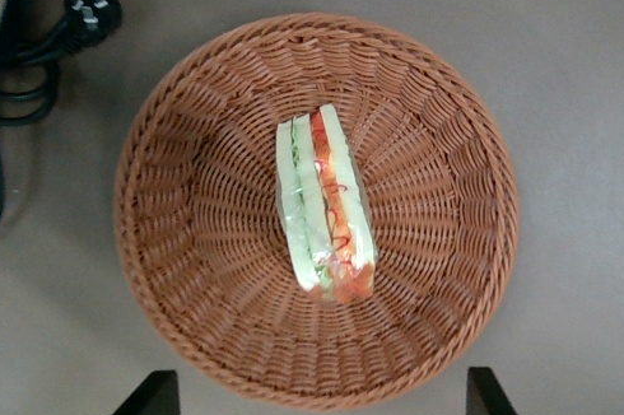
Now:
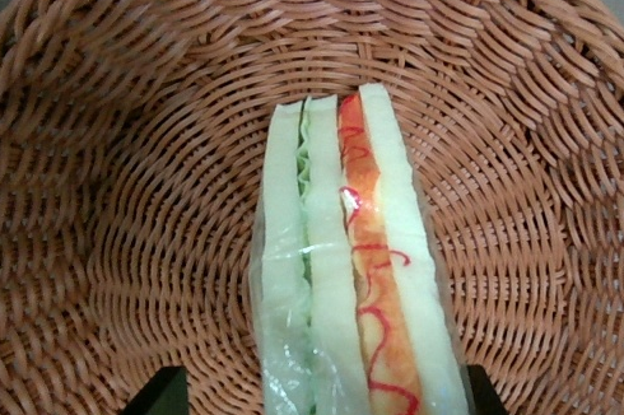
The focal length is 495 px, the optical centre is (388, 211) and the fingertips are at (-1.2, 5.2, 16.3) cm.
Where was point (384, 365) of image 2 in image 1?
[336, 229]
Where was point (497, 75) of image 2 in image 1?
[393, 89]
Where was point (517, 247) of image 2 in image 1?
[423, 181]
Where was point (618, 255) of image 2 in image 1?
[472, 176]
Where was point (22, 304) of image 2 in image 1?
[165, 248]
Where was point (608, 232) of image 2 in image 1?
[466, 164]
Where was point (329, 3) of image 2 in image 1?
[297, 66]
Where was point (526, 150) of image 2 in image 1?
[419, 126]
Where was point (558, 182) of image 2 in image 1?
[439, 141]
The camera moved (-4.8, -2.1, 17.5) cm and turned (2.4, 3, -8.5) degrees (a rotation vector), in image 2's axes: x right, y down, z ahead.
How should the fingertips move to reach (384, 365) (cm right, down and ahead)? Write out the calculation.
Match in image 1: (336, 229)
Lens distortion: small
Corrected for the turn = (336, 229) rotated by (-2.4, -3, 8.5) degrees = (306, 240)
Disparity in y = 240 − 365 = -125 px
Pixels from centre = 240 − 211 = 29 px
Depth = (focal length × move down − pixels from centre × move ahead) / disparity = (495 × (-2.1) − 29 × 17.5) / (-125) = (-1039.5 − 507.5) / (-125) = -1547 / (-125) = 12.4 cm
Right of the camera = (x − centre x) × depth / focal length = (384 − 388) × 12.4 / 495 = -0.1 cm
Down from the camera = (y − centre y) × depth / focal length = (365 − 211) × 12.4 / 495 = 3.9 cm
Offset = (right, down, depth) − fingertips = (-0.1, 3.9, 12.4) − (-1.2, 5.2, 16.3) = (1.1, -1.3, -3.9) cm
Between the fingers? no
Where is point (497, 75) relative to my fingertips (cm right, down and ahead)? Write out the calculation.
Match in image 1: (393, 89)
Lens distortion: small
Corrected for the turn = (393, 89) rotated by (-2.4, -3, 8.5) degrees = (384, 111)
Disparity in x = 384 − 497 = -113 px
Pixels from centre = 384 − 388 = -4 px
Depth = (focal length × move right − pixels from centre × move ahead) / disparity = (495 × (-4.8) − (-4) × 17.5) / (-113) = (-2376 − (-70)) / (-113) = -2306 / (-113) = 20.4 cm
Right of the camera = (x − centre x) × depth / focal length = (497 − 388) × 20.4 / 495 = 4.5 cm
Down from the camera = (y − centre y) × depth / focal length = (75 − 211) × 20.4 / 495 = -5.6 cm
Offset = (right, down, depth) − fingertips = (4.5, -5.6, 20.4) − (-1.2, 5.2, 16.3) = (5.7, -10.8, 4.1) cm
Between the fingers? no
